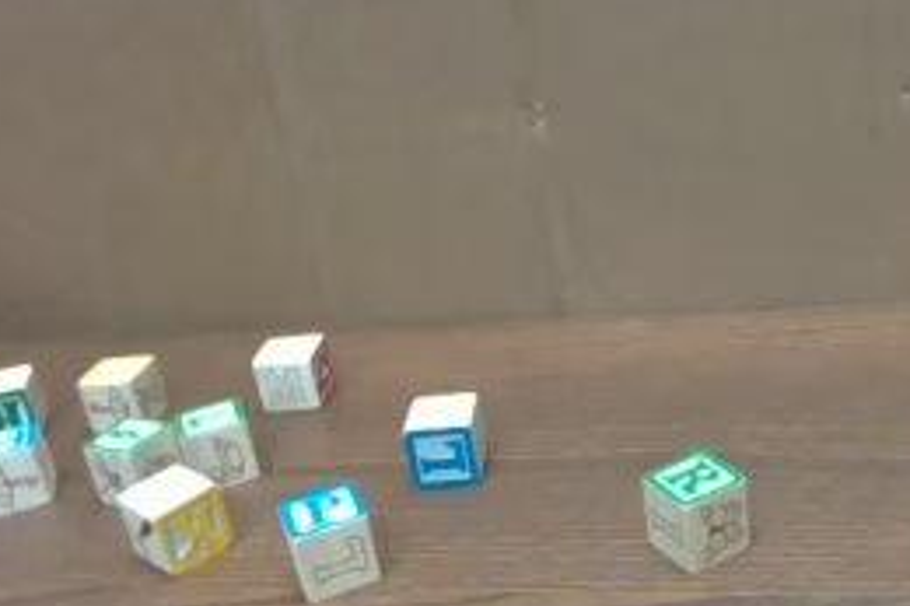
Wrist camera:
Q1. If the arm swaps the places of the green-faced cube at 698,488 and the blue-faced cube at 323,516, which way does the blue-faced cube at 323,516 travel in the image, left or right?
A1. right

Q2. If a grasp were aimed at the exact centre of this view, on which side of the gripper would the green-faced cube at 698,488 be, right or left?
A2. right

